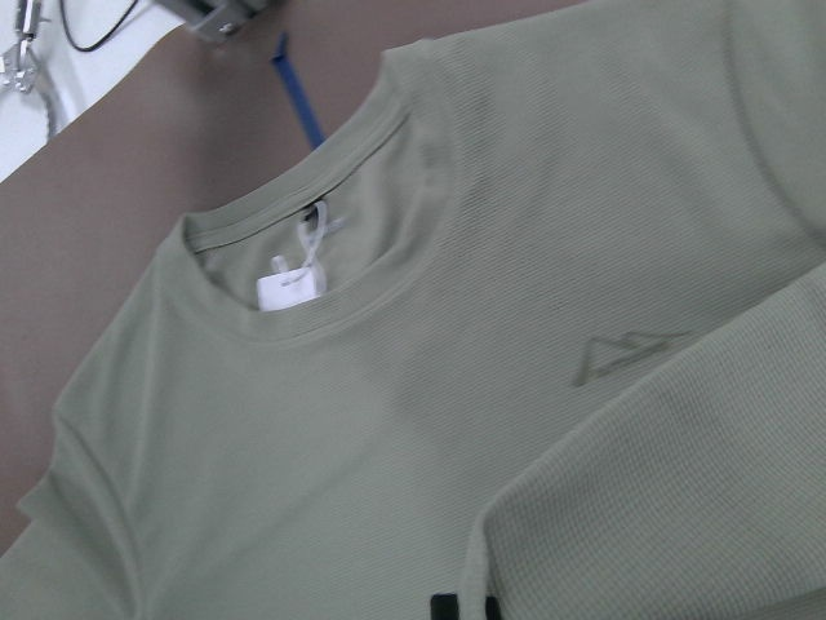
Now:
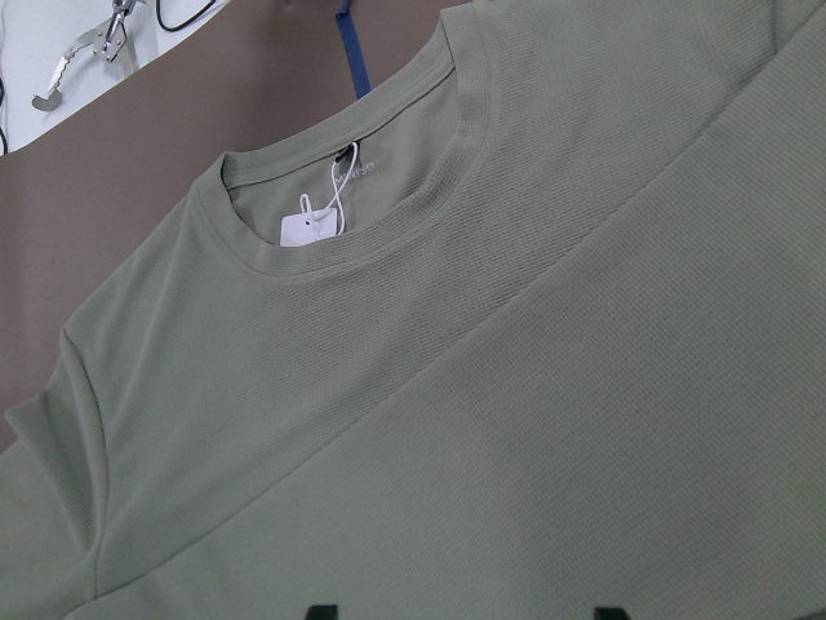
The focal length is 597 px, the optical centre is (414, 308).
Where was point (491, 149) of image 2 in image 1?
[460, 199]
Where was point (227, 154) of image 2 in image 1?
[186, 216]
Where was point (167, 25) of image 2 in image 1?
[79, 45]
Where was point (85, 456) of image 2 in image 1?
[108, 530]
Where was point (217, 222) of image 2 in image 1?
[191, 290]
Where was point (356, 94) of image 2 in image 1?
[310, 144]
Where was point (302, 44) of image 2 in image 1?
[243, 91]
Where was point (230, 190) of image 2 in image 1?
[197, 254]
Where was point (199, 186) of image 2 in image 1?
[164, 253]
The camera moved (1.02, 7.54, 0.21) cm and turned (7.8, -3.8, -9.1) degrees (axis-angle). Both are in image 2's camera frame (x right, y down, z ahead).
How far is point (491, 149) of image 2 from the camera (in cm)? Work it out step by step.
In image 1: (460, 199)
Lens distortion: small
With the camera's turn undone = (460, 199) rotated by (-7.8, 3.8, 9.1) degrees = (509, 292)
Shift in y = 292 - 149 = 143 px
Pixels from centre = 292 - 308 = -16 px
Depth = (focal length · move down - pixels from centre · move ahead) / shift = (597 · 7.54 - (-16) · 0.21) / 143 = (4501.38 - (-3.36)) / 143 = 4504.74 / 143 = 31.5 cm
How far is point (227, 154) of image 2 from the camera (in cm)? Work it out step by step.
In image 1: (186, 216)
Lens distortion: small
With the camera's turn undone = (186, 216) rotated by (-7.8, 3.8, 9.1) degrees = (244, 268)
Shift in y = 268 - 154 = 114 px
Pixels from centre = 268 - 308 = -40 px
Depth = (focal length · move down - pixels from centre · move ahead) / shift = (597 · 7.54 - (-40) · 0.21) / 114 = (4501.38 - (-8.4)) / 114 = 4509.78 / 114 = 39.6 cm
